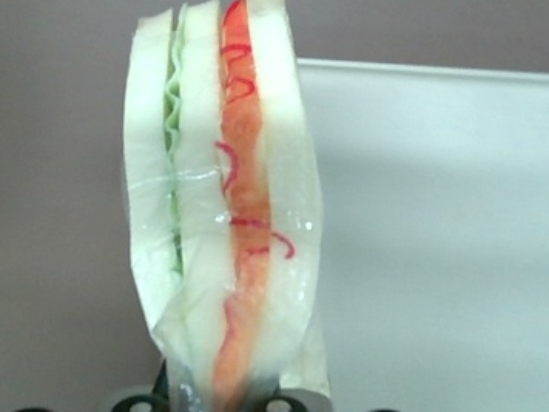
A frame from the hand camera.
Input: From where this photo was taken, how far away is point (88, 281)? Roughly is fine.
Output: 39 cm or so.
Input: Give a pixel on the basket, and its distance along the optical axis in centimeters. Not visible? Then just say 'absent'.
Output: absent
Input: What's nearer the camera in this picture, the sandwich at (222, 192) or point (523, 310)? Not visible? Then just say 'absent'.
Output: I'd say the sandwich at (222, 192).
Input: Compute the depth of point (512, 181) in camera coordinates. Roughly is fine.
Output: Point (512, 181) sits about 37 cm away.
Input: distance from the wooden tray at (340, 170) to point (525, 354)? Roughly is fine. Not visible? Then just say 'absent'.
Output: absent
